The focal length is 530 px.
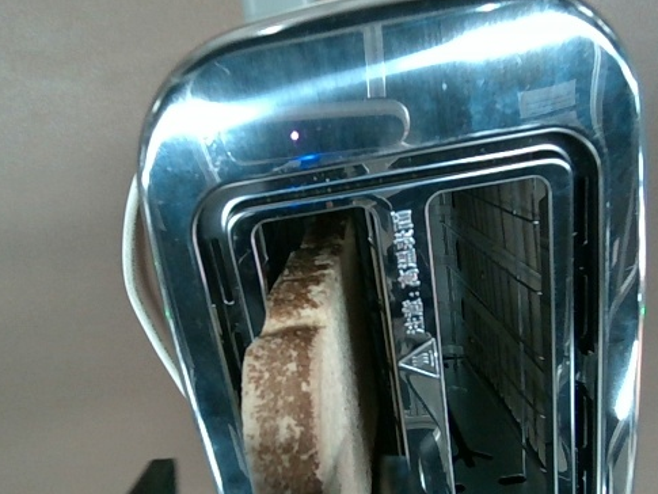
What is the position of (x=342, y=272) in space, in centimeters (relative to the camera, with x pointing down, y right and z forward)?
(0.8, 0.4, 17.3)

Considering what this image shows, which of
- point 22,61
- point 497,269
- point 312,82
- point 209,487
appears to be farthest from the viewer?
point 209,487

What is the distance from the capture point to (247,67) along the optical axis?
14.3cm

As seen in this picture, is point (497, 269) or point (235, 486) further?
point (497, 269)

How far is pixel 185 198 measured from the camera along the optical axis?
15.1 cm

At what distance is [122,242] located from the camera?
0.336 m

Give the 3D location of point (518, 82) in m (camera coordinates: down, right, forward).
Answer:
(-0.044, 0.051, 0.145)

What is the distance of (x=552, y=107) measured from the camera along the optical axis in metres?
0.148

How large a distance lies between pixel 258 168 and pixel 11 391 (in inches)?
12.57

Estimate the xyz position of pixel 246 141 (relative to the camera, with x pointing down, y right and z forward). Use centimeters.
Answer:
(-2.9, -2.3, 14.7)

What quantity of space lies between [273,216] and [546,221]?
0.083 m

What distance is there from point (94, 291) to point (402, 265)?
0.844ft

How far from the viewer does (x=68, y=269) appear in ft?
1.111

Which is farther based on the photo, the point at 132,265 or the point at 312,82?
the point at 132,265

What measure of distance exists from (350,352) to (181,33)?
0.230 m

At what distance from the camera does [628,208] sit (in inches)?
6.33

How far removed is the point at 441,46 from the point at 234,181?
6.6 cm

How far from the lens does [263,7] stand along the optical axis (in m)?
0.188

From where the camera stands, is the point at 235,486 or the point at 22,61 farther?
the point at 22,61

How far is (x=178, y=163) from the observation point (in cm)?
14.8

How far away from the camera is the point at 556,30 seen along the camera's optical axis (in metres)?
0.143

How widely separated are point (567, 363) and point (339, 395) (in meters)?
0.082

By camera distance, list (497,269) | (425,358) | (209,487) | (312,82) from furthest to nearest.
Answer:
(209,487) → (497,269) → (425,358) → (312,82)
